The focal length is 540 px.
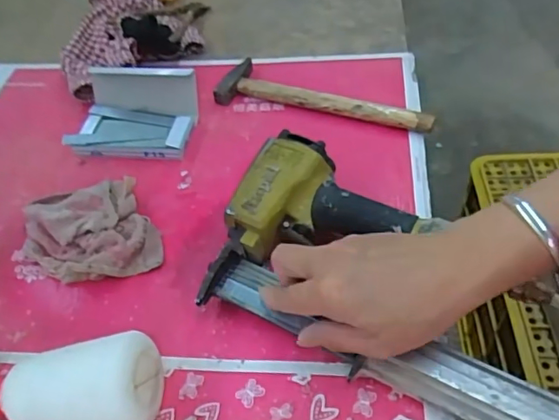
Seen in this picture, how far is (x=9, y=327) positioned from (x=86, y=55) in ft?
1.22

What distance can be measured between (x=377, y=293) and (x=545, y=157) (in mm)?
859

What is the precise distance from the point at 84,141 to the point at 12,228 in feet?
0.40

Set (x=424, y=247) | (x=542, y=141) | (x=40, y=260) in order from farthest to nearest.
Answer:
(x=542, y=141), (x=40, y=260), (x=424, y=247)

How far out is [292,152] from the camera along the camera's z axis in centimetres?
46.0

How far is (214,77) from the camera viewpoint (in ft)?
2.27

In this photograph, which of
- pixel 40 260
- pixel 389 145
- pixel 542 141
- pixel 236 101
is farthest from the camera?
pixel 542 141

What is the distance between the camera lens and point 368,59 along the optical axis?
2.196 ft

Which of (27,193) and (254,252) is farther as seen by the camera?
(27,193)

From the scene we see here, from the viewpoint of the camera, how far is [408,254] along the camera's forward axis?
34.3cm

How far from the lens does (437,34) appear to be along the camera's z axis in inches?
77.56

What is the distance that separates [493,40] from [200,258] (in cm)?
174.3

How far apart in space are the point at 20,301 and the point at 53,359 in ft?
0.43

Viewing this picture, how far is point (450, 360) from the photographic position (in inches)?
14.33

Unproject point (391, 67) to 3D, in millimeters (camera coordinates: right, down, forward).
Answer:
(138, -175, 662)

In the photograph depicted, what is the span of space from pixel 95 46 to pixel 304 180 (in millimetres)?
395

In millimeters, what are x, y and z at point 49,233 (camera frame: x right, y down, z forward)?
(-210, 22, 493)

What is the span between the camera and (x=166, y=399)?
1.280ft

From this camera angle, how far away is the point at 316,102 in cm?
59.3

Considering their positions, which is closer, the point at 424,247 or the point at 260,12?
the point at 424,247

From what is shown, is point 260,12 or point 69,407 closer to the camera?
point 69,407

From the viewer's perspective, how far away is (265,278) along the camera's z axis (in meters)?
0.43

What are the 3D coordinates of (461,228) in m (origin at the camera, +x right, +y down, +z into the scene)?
(0.116, 0.012, 0.344)
